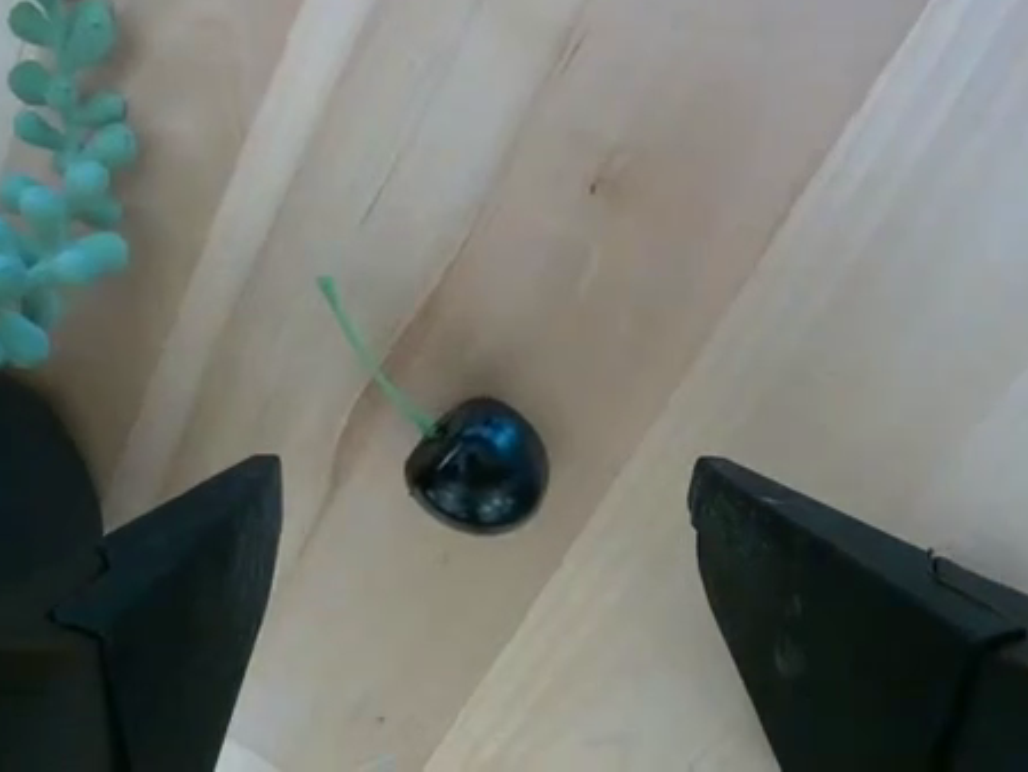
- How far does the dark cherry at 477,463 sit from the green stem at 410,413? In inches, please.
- Roughly 0.8 in in a straight line.
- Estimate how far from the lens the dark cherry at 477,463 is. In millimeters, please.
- It's about 127 mm away.
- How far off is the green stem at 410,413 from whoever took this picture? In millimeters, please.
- Looks like 143 mm.
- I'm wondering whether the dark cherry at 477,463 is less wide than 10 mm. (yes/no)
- no
